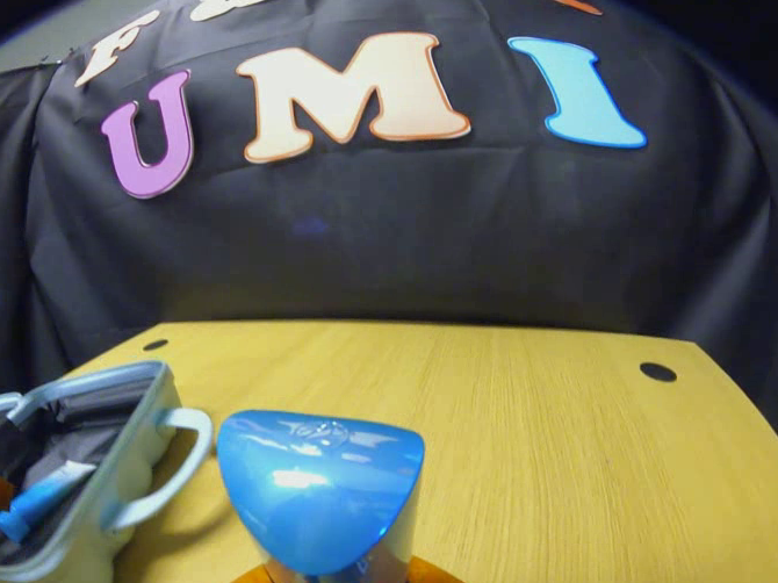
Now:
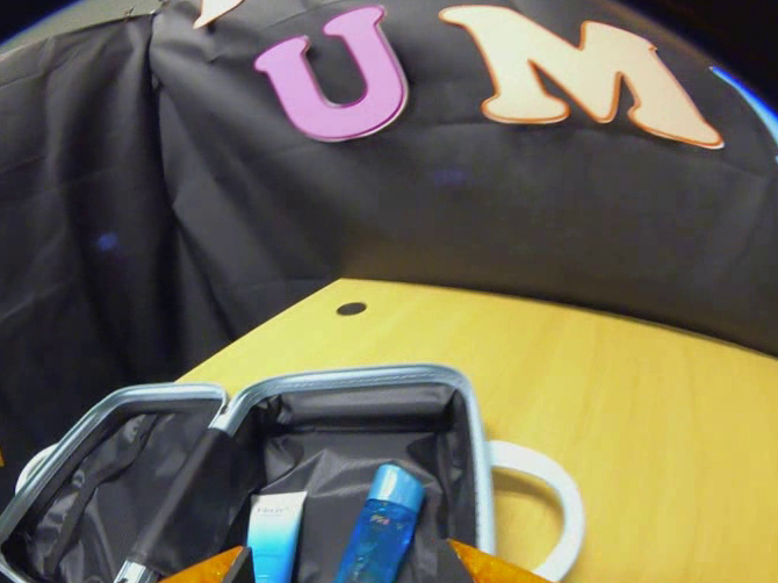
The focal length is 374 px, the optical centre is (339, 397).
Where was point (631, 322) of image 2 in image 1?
[394, 323]
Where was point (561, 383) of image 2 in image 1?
[292, 377]
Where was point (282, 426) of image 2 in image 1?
[62, 424]
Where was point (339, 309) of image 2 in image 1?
[146, 346]
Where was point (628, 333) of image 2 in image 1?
[385, 332]
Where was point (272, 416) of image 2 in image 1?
[53, 416]
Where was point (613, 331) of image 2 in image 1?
[370, 332]
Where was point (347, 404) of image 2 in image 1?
[97, 402]
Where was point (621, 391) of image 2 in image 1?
[350, 376]
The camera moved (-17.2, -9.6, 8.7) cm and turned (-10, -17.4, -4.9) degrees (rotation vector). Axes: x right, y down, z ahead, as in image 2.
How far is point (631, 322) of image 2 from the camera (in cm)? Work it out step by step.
In image 1: (394, 323)
Lens distortion: too large to triangulate
Depth: about 45.1 cm
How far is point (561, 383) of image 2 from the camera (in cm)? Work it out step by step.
In image 1: (292, 377)
Lens distortion: too large to triangulate
Depth: about 39.1 cm
